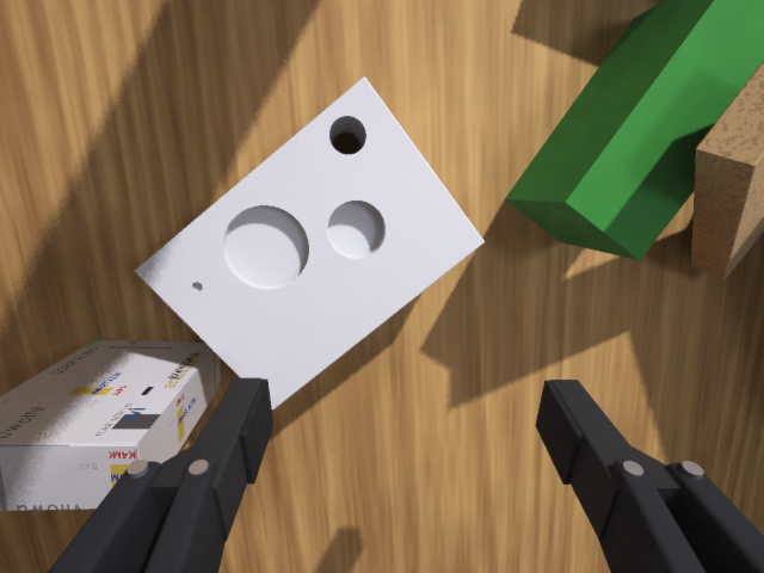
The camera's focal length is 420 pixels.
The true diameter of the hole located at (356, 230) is 24 millimeters.
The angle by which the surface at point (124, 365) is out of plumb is 0°.
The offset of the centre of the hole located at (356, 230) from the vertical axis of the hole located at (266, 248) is 38 millimeters.
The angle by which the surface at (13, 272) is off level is 0°.
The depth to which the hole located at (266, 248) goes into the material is 6 millimeters.
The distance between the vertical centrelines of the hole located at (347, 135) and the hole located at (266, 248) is 56 millimeters.
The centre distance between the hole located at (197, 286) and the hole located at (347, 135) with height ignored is 87 millimeters.
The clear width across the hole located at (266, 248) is 35 millimeters.
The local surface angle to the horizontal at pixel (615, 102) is 90°.
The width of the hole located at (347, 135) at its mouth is 15 millimeters.
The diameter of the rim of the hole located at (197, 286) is 4 millimeters.
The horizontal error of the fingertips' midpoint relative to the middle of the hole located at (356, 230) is 58 millimeters.
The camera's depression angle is 76°.
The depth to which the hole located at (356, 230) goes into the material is 8 millimeters.
